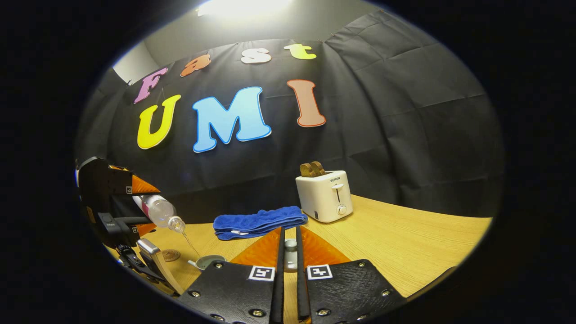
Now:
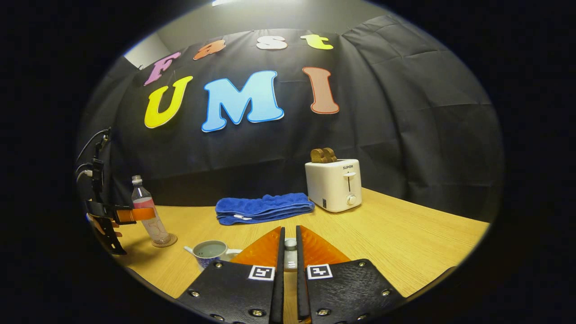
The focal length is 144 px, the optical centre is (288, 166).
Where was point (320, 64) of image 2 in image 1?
[304, 75]
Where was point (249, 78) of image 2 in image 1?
[235, 96]
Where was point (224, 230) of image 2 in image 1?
[223, 245]
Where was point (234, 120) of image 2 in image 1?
[223, 140]
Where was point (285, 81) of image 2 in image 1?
[271, 97]
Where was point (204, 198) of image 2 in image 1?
[201, 216]
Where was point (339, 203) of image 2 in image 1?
[330, 214]
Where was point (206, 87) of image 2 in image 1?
[194, 106]
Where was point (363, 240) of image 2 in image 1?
[353, 248]
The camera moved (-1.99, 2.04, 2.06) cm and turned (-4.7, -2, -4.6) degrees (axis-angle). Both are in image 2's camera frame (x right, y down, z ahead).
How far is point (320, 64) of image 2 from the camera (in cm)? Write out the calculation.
Match in image 1: (304, 75)
Lens distortion: too large to triangulate
Depth by eye ≈ 66.8 cm
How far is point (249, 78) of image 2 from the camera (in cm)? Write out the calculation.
Match in image 1: (235, 96)
Lens distortion: too large to triangulate
Depth by eye ≈ 60.7 cm
